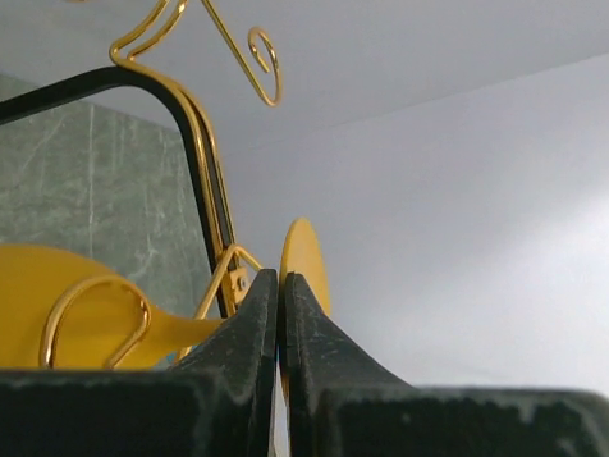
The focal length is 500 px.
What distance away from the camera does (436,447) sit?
0.031m

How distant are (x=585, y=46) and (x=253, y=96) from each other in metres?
0.508

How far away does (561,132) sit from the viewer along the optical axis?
0.827 meters

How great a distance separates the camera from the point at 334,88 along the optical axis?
0.737m

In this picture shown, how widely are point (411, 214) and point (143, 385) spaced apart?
87.9cm

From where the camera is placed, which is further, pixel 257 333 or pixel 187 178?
pixel 187 178

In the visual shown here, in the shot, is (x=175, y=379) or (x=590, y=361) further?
(x=590, y=361)

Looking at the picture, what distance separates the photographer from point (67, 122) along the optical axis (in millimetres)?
572

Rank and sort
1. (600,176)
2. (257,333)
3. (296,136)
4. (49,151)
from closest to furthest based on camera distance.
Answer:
(257,333), (49,151), (600,176), (296,136)

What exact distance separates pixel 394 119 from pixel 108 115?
48.8 cm

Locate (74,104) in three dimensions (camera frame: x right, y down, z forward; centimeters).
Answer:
(-27.9, -15.1, 59.2)

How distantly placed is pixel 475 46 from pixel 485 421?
72.9 centimetres

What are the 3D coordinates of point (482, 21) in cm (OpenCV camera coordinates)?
(21.4, -24.9, 59.9)

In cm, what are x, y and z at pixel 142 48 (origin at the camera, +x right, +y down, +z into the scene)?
(-8.6, -9.6, 25.9)

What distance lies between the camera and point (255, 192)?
37.87 inches

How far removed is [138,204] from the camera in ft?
2.233

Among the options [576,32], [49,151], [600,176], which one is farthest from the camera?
[600,176]

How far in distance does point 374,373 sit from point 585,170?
2.862 ft

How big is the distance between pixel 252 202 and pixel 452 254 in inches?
14.85

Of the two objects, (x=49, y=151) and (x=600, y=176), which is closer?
(x=49, y=151)

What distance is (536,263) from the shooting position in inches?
33.07

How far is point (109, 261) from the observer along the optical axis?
0.595 m

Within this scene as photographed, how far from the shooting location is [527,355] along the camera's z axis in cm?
84.6
